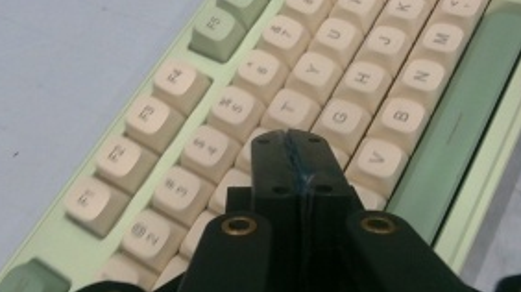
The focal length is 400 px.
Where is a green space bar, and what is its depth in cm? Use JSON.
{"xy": [420, 202], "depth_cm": 13.2}
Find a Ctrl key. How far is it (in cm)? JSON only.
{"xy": [32, 289], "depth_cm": 13.4}
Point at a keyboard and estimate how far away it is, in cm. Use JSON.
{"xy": [390, 60], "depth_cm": 15.3}
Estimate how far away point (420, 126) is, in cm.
14.1
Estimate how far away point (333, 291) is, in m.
0.09
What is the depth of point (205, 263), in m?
0.07
